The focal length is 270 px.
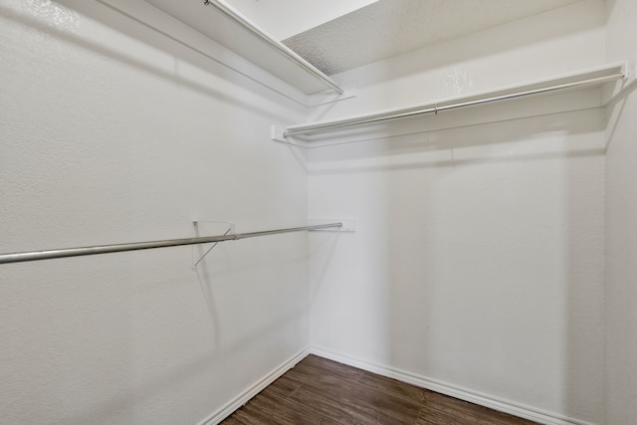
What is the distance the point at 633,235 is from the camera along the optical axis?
118cm

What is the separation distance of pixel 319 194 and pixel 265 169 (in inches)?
23.5

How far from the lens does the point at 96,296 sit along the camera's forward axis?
114 centimetres

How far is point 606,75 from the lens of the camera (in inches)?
51.8

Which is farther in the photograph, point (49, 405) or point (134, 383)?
point (134, 383)

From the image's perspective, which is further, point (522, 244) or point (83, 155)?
point (522, 244)

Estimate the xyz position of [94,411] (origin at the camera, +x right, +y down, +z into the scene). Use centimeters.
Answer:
(-95, 84, 113)

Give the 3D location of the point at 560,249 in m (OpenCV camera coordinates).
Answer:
(1.41, 0.21, 1.56)

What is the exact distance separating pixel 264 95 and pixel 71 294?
1628mm

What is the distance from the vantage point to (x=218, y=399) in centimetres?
163

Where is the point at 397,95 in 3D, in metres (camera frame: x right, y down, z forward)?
(0.60, -0.89, 2.03)

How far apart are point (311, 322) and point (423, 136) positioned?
72.4 inches

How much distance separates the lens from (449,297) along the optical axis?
6.10 feet

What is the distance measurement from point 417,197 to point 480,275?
655mm

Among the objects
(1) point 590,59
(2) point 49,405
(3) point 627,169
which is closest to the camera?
(2) point 49,405

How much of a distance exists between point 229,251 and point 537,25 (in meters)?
2.33

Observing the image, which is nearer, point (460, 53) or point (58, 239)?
point (58, 239)

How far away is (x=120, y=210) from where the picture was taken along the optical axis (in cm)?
122

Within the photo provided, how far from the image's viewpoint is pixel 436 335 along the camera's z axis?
191cm

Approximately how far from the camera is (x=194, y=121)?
60.5 inches

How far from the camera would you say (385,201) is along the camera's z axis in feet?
6.86

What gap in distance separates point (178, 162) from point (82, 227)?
53 centimetres

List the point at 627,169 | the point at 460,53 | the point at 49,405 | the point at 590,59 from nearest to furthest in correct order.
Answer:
the point at 49,405, the point at 627,169, the point at 590,59, the point at 460,53
